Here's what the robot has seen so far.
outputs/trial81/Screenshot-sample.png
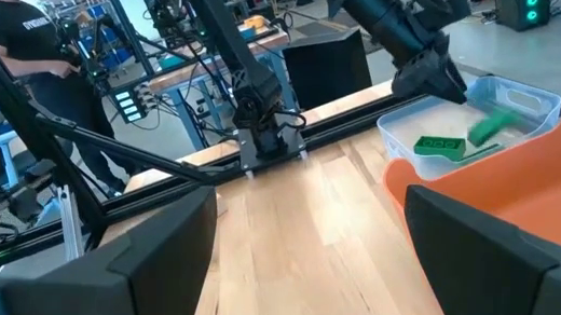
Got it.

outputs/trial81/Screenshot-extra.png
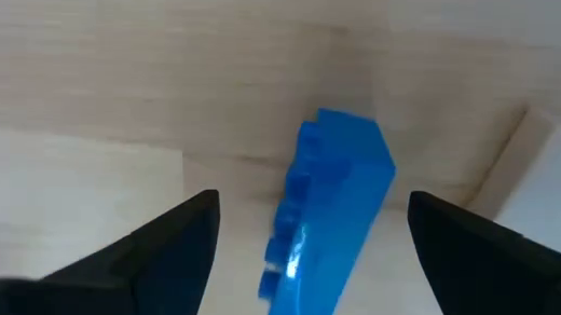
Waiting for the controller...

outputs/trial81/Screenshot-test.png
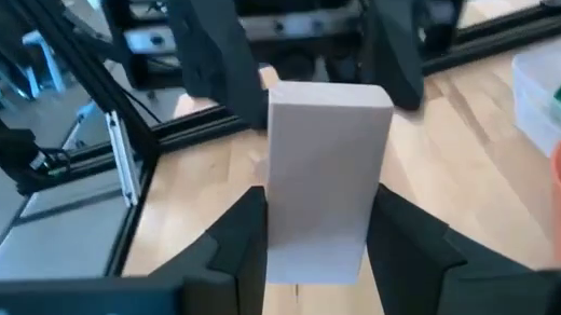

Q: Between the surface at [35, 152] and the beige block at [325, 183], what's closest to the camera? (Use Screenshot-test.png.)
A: The beige block at [325, 183].
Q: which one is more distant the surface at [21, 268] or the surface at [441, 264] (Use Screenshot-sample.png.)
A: The surface at [21, 268].
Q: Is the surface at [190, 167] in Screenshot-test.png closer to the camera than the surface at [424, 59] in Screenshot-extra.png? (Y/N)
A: N.
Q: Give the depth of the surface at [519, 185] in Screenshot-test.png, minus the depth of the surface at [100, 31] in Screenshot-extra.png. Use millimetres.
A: 249 millimetres.
